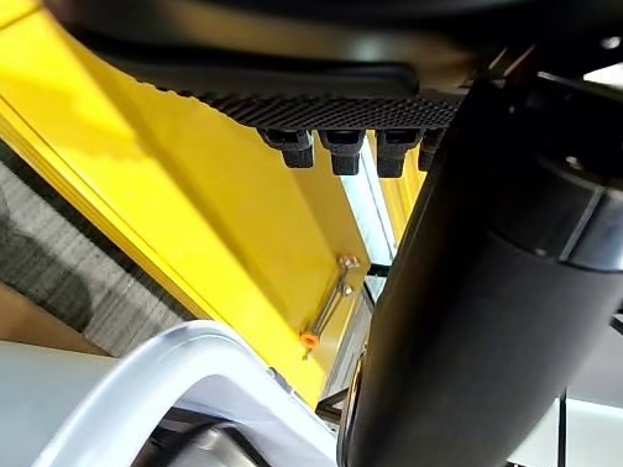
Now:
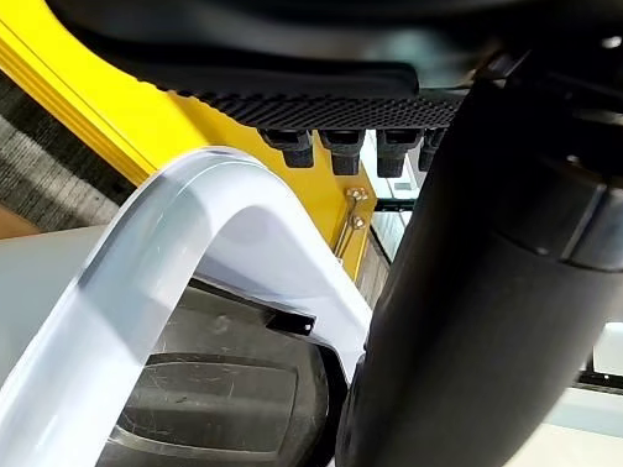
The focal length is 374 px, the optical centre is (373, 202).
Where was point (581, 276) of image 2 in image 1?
on the gripper
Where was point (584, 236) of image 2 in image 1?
on the gripper
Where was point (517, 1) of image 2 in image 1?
on the gripper
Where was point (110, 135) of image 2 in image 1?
[116, 214]
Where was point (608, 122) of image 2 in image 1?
on the gripper
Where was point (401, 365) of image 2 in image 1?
on the gripper
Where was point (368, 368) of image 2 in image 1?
on the gripper
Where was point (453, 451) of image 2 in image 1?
on the gripper
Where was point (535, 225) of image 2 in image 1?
on the gripper
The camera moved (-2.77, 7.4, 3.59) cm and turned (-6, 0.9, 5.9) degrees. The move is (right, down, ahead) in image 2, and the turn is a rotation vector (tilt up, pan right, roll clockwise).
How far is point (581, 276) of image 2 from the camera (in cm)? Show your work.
Match in image 1: it moves with the camera, so can't triangulate
Depth ≈ 5.5 cm
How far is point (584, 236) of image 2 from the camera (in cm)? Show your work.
Match in image 1: it moves with the camera, so can't triangulate
Depth ≈ 5.2 cm
